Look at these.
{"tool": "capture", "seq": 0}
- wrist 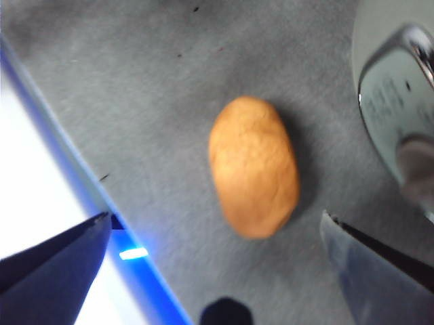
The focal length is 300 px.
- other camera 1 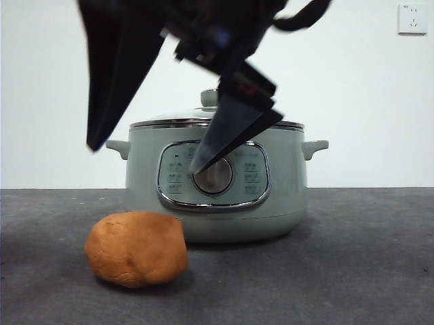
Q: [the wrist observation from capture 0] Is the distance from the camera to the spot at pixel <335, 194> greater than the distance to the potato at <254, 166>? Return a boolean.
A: True
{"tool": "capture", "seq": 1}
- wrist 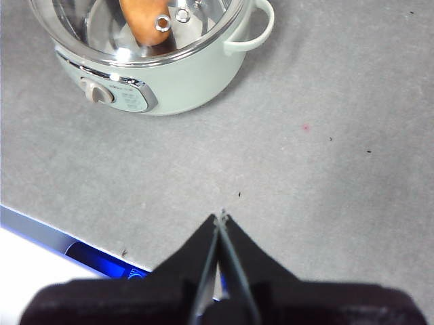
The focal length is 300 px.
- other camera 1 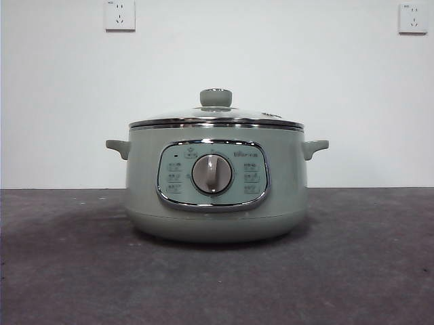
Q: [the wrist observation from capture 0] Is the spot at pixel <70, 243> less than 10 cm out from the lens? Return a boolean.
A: True
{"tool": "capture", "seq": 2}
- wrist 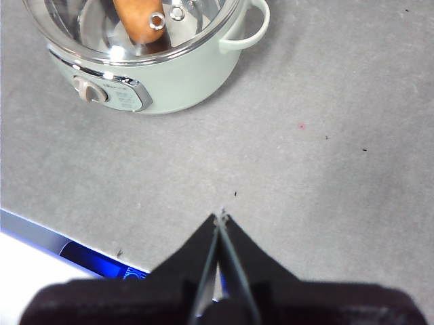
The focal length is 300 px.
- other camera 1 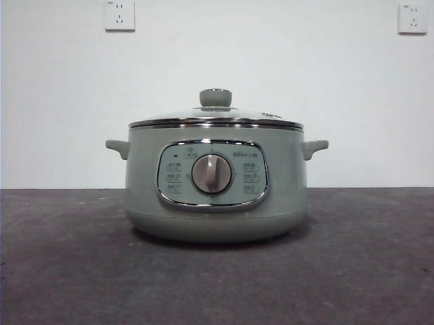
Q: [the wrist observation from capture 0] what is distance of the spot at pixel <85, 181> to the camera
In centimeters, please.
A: 24.9 cm, roughly.
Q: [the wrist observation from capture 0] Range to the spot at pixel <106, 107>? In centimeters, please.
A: Its depth is about 25.3 cm.
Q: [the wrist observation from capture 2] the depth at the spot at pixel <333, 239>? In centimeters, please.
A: It's about 38.7 cm away.
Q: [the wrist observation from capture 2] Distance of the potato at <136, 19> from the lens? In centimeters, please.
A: Looks like 36.0 cm.
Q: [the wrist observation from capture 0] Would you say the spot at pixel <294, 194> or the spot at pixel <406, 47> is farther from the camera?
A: The spot at pixel <294, 194> is further.
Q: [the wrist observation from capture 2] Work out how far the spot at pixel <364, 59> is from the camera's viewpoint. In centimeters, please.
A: Around 45.2 cm.
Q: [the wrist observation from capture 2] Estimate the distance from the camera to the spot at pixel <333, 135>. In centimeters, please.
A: I'd say 42.3 cm.
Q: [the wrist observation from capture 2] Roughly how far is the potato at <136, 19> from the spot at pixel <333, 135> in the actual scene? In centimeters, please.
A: About 29.3 cm.
